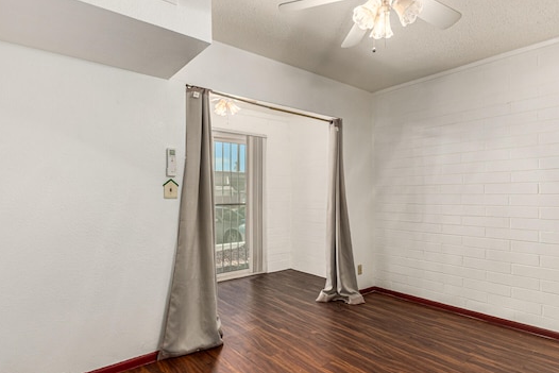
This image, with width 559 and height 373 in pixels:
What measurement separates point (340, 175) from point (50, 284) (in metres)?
2.88

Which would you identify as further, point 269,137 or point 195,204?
point 269,137

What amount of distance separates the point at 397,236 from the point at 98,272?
324cm

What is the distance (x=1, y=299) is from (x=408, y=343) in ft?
9.60

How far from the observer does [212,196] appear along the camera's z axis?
9.03ft

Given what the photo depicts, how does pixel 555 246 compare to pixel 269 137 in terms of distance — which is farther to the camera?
pixel 269 137

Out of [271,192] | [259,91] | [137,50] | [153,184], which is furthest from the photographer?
[271,192]

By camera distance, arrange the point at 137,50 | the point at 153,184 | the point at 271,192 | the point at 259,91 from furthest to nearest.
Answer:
the point at 271,192, the point at 259,91, the point at 153,184, the point at 137,50

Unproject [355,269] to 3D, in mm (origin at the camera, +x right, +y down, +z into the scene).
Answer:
(951, 1034, 3908)

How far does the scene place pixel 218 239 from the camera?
4.97 m

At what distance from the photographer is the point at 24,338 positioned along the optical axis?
2014 mm

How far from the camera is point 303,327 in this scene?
298 cm

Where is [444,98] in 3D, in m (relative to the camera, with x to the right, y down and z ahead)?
(1.89, -1.01, 3.58)

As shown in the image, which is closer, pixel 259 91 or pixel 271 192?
pixel 259 91

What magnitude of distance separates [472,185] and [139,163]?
3.23 metres

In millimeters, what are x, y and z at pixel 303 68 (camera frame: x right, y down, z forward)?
(271, -1311, 3545)

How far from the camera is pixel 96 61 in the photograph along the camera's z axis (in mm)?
2253

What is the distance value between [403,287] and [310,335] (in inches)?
64.7

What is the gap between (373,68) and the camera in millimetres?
3500

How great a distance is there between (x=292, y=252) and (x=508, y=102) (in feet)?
12.1

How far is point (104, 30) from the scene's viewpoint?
183 centimetres

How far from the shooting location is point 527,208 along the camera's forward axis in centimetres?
290

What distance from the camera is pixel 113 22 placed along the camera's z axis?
1.75 m
